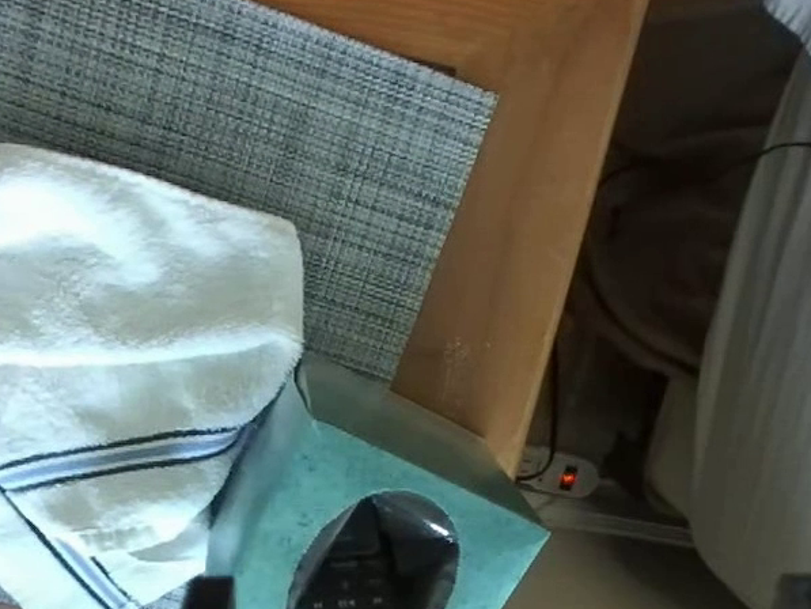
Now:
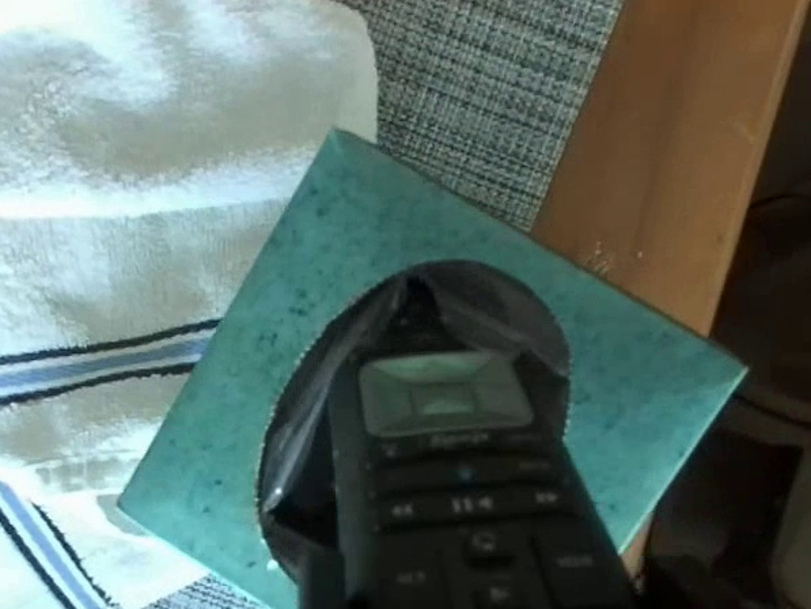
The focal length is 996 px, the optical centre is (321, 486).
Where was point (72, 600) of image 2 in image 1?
[104, 598]
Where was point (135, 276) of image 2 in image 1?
[137, 393]
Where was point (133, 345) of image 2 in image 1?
[139, 443]
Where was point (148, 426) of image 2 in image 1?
[155, 508]
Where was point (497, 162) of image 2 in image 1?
[385, 286]
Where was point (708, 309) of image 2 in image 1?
[538, 377]
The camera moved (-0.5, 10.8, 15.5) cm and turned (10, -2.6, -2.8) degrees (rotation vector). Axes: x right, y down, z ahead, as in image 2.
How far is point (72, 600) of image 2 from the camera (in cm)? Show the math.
Same point in image 1: (104, 598)
Lens distortion: small
With the camera's turn undone = (104, 598) rotated by (-10, 2.6, 2.8) degrees = (135, 767)
Disparity in y = 767 - 600 = 167 px
Pixels from centre = 767 - 486 = 281 px
Depth = (focal length * move down - pixels from centre * move ahead) / disparity = (996 * 10.8 - 281 * 15.5) / 167 = (10756.8 - 4355.5) / 167 = 6401.3 / 167 = 38.3 cm
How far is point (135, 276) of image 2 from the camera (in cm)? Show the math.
Same point in image 1: (137, 393)
Lens distortion: small
With the camera's turn undone = (137, 393) rotated by (-10, 2.6, 2.8) degrees = (184, 560)
Disparity in y = 560 - 276 = 284 px
Pixels from centre = 560 - 486 = 74 px
Depth = (focal length * move down - pixels from centre * move ahead) / disparity = (996 * 10.8 - 74 * 15.5) / 284 = (10756.8 - 1147) / 284 = 9609.8 / 284 = 33.8 cm
